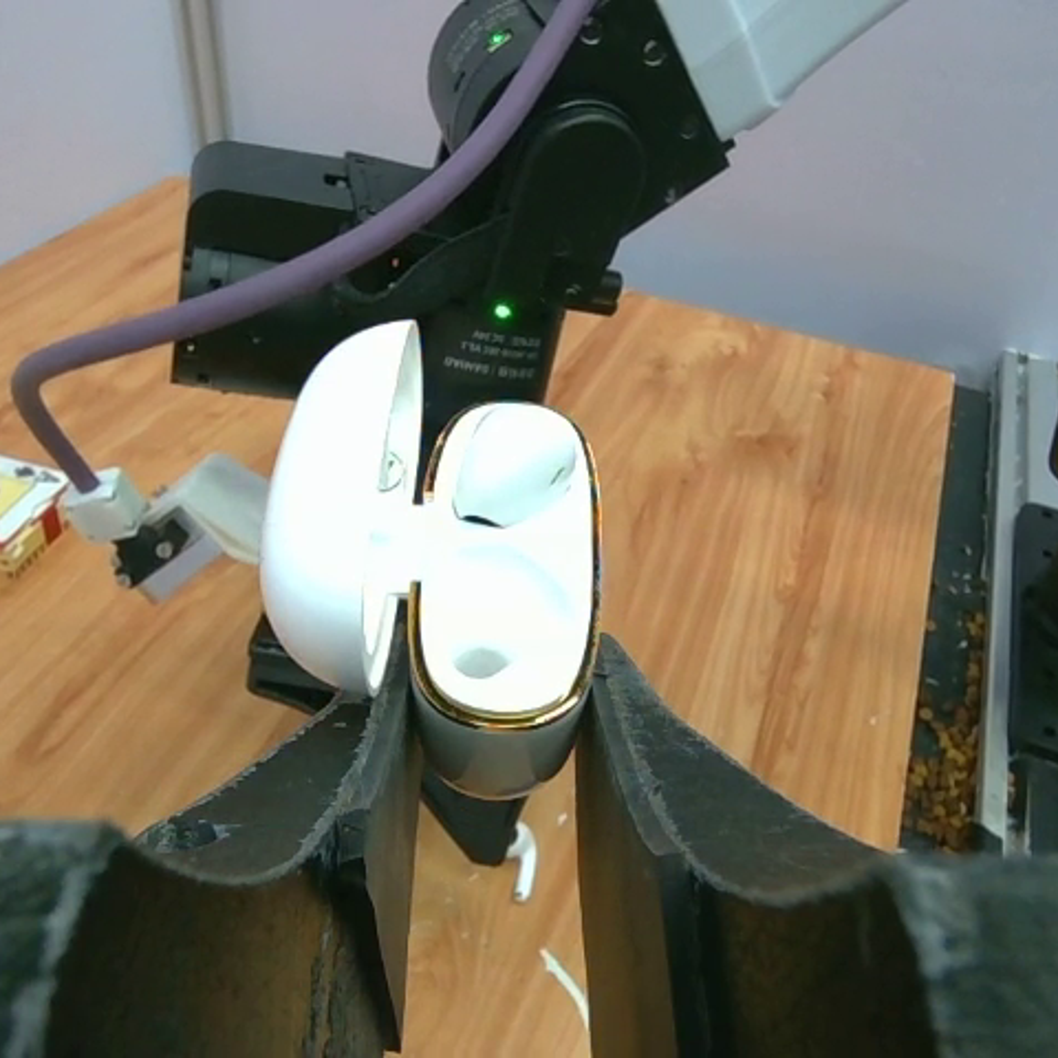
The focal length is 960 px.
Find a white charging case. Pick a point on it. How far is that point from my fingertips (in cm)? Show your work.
Where the fingertips would meet: pixel (504, 650), depth ≈ 14.9 cm
White charging case: pixel (375, 541), depth ≈ 10.6 cm
Forward = object depth - fingertip depth = 10.6 - 14.9 = -4.3 cm
Right of the fingertips ≈ -1.4 cm
Down from the fingertips ≈ -1.7 cm
Straight-line distance = √(forward² + right² + down²) = √((-4.3)² + (-1.4)² + (-1.7)²) = 4.8 cm
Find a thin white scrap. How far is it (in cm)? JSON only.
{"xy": [556, 970], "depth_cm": 35.9}
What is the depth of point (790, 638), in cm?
49.7
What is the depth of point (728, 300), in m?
0.807
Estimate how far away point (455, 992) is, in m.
0.350
